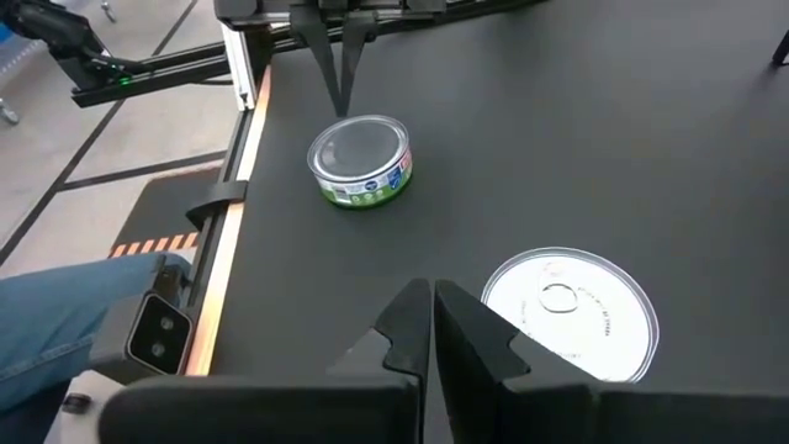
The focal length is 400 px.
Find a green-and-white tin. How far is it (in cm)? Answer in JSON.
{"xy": [360, 152], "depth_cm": 32.8}
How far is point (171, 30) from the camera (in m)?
3.264
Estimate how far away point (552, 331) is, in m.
0.203
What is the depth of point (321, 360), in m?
0.251
